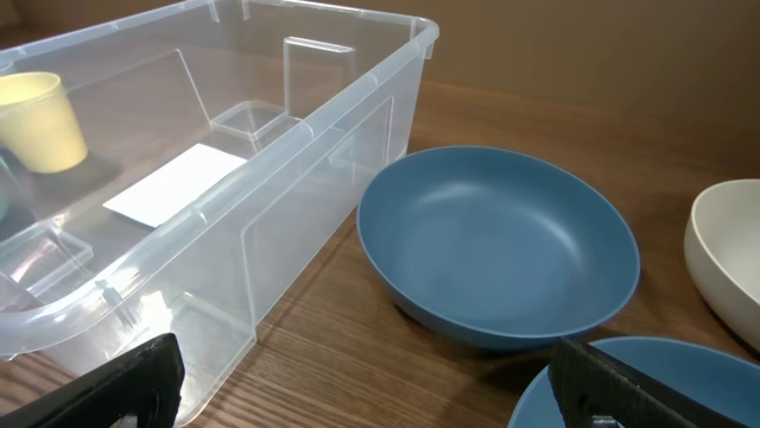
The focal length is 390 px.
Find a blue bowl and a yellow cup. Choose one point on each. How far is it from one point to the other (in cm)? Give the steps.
Blue bowl: at (500, 244), depth ≈ 33.3 cm
Yellow cup: at (40, 134), depth ≈ 31.6 cm
Difference across the image ≈ 39.6 cm
Depth difference = 33.3 - 31.6 = 1.7 cm
Total distance = sqrt(difference across the image^2 + depth difference^2) = sqrt(39.6^2 + 1.7^2) = 39.6 cm
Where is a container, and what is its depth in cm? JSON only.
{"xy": [273, 81], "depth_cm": 48.3}
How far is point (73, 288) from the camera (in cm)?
29.0
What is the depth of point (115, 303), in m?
0.14
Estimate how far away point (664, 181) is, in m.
0.41
